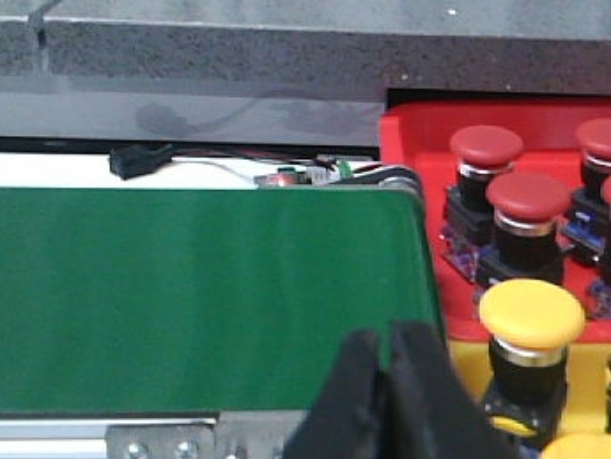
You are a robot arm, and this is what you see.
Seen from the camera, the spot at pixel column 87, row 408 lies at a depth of 287 mm.
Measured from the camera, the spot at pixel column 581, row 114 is 567 mm away.
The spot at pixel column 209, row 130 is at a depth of 602 mm.
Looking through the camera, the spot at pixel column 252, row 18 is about 560 mm away.
